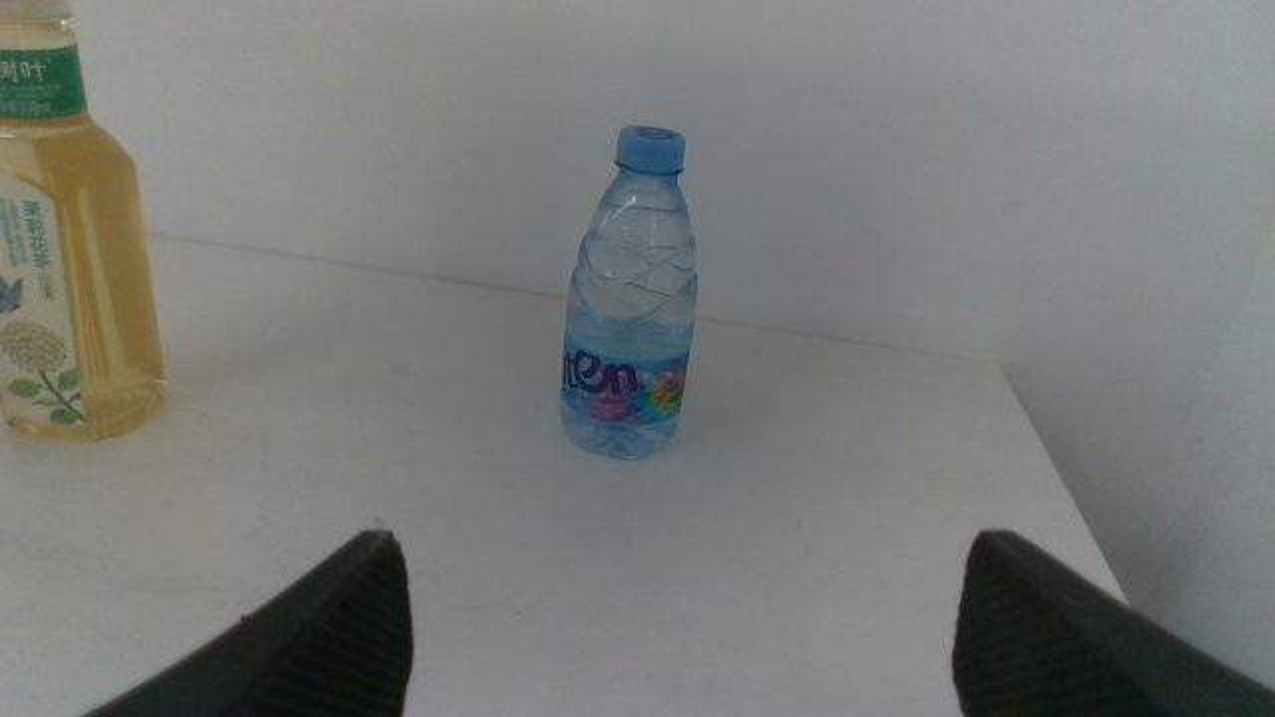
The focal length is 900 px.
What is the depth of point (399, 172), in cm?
63.0
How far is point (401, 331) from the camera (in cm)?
57.2
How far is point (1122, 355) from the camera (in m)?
0.63
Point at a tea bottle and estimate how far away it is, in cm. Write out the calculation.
Position in the image: (60, 238)
Edge pixels: (82, 76), (82, 437)
Size in the image = 437 - 76 = 361 px
Actual size ≈ 16.3 cm
Depth = focal length * actual size / size in the image = 900 * 16.3 / 361 = 40.6 cm
